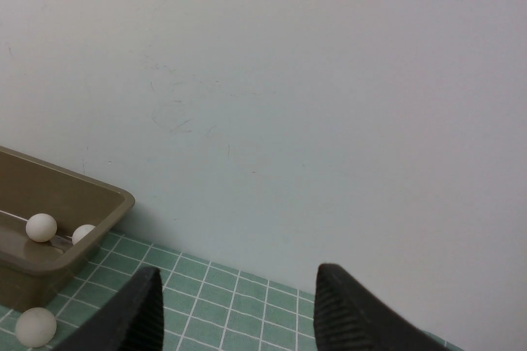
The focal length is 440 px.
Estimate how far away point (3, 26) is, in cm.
61.8
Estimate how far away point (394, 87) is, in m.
0.565
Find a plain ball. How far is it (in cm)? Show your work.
Location: (42, 227)
Edge pixels: (30, 217), (51, 238)
Size in pixels = sqrt((51 - 30)**2 + (238 - 217)**2) = 30 px
Physical size ~ 4.0 cm
Depth = focal length * physical size / size in pixels = 440 * 4.0 / 30 = 58.7 cm
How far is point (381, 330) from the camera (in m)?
0.082
